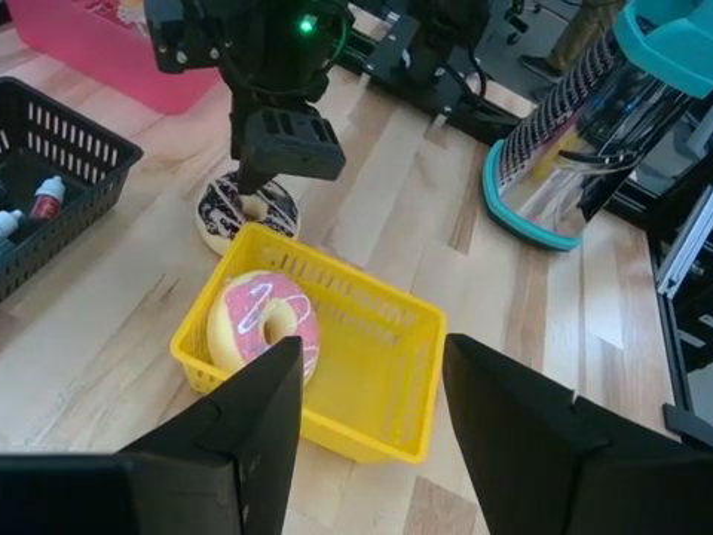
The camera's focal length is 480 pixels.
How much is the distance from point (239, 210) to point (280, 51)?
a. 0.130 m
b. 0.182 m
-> a.
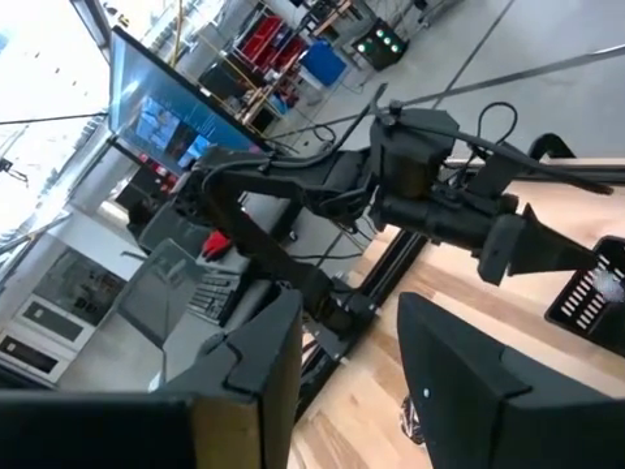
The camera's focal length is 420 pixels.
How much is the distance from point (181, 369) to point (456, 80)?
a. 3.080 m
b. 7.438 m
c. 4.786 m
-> a.
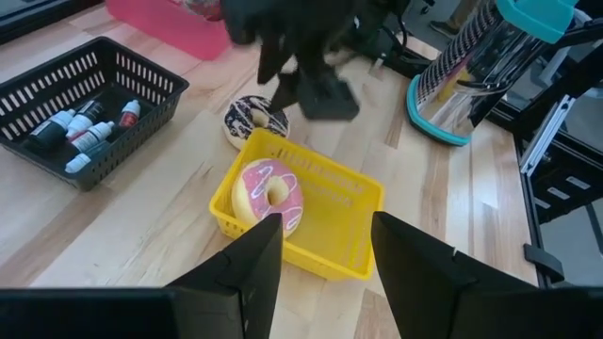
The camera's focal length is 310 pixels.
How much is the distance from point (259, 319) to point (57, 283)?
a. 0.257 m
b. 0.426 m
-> a.
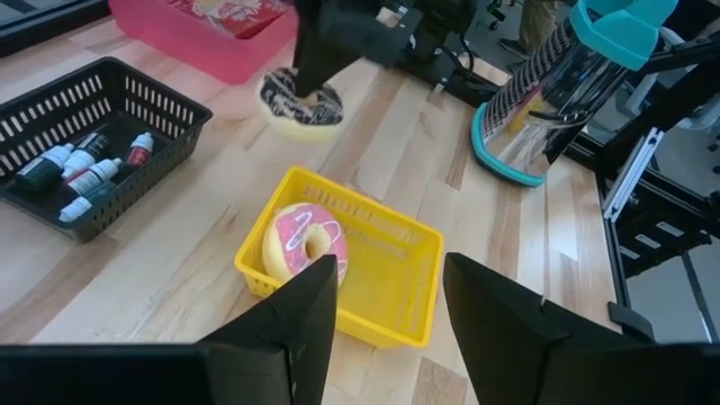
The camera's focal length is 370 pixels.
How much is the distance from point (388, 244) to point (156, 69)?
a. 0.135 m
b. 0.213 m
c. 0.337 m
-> c.
